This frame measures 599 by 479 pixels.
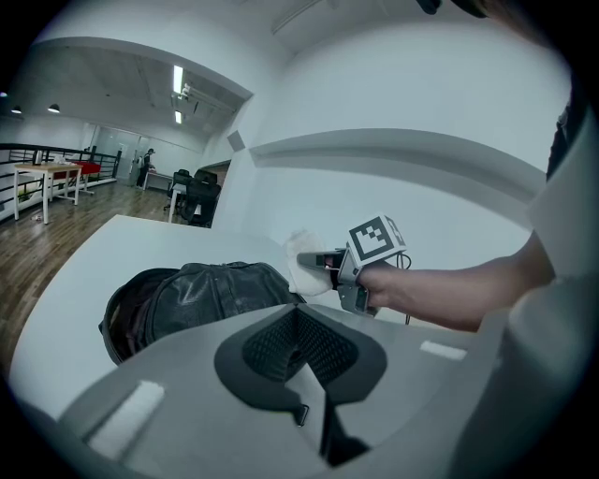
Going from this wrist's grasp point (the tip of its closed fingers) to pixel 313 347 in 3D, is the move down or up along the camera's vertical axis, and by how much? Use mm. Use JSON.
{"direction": "down", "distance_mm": 24}

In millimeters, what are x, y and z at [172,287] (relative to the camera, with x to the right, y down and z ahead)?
(-247, 102, 222)

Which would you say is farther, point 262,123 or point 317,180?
point 262,123

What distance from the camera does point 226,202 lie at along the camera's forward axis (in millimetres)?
1435

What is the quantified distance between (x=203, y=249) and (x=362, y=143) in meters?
0.927

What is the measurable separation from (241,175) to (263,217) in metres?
0.598

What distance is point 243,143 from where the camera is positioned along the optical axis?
4.228ft

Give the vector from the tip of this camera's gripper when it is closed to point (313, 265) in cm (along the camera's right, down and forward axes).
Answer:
(2.5, 0.0, 15.4)

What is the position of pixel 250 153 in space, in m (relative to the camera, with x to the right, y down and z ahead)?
(-0.493, -0.908, 1.369)

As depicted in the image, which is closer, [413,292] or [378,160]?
[413,292]

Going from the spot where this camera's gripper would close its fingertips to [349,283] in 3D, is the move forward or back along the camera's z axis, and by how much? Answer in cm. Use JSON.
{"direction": "forward", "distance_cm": 9.4}

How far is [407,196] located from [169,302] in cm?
84.7

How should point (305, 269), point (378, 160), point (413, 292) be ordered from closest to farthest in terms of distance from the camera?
point (413, 292)
point (305, 269)
point (378, 160)

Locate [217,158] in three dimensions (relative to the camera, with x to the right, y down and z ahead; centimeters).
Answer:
(-169.1, -170.8, 260.5)

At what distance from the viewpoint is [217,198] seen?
202.0cm

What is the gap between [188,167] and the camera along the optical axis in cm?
442.1

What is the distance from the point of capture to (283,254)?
859mm

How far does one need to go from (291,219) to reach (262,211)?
1.283 ft

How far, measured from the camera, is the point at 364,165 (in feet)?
2.176

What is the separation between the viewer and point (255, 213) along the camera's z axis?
4.389 feet

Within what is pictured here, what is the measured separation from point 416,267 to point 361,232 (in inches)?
19.55

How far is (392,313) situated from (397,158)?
2.374 ft

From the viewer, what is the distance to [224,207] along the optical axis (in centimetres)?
146.6

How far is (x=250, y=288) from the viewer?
287 mm

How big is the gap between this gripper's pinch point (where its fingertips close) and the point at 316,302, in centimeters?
42.0

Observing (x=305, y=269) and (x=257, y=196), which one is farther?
(x=257, y=196)

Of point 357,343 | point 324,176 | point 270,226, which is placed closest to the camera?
point 357,343
